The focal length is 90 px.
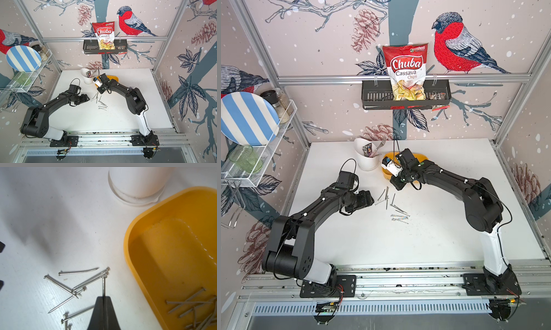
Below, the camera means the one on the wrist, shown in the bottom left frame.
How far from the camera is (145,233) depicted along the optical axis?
0.19 meters

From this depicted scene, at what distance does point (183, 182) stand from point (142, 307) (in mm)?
253

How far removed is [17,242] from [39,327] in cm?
15.3

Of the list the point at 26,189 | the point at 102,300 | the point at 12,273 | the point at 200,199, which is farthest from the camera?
the point at 26,189

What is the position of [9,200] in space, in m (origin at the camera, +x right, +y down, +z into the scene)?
(-0.218, -0.098, 0.192)

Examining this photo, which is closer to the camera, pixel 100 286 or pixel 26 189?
pixel 100 286

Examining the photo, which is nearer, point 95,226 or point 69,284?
point 69,284

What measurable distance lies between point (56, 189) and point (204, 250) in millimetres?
318

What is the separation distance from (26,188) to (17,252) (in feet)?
0.44

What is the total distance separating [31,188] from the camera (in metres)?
0.20

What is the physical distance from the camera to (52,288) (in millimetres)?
167

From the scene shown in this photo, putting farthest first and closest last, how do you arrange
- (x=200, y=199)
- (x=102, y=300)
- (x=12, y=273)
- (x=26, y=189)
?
(x=26, y=189) > (x=12, y=273) > (x=200, y=199) > (x=102, y=300)

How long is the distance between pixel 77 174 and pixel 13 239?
18.7cm

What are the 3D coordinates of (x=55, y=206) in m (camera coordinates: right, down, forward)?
(-0.113, -0.083, 0.193)

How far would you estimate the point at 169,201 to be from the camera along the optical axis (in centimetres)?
13.4

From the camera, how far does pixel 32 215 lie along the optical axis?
0.19 meters

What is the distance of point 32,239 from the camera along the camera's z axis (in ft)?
0.59

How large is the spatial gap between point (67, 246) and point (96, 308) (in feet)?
0.44

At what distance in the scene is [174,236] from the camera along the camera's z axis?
188mm

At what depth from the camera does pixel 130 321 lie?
0.538ft

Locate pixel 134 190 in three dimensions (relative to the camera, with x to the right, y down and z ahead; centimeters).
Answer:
(4.3, -9.0, 16.0)

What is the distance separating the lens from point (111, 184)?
0.20 m

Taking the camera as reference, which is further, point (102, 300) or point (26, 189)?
point (26, 189)
